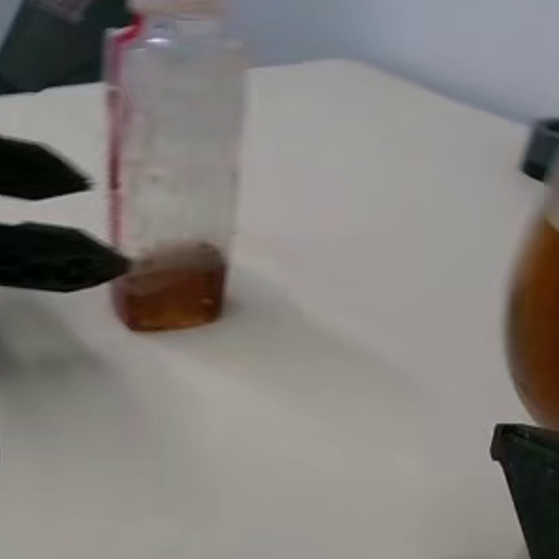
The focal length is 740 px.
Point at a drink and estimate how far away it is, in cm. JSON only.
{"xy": [172, 288], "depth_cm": 37.0}
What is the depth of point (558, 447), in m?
0.090
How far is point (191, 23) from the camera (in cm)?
30.3
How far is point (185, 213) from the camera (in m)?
0.345
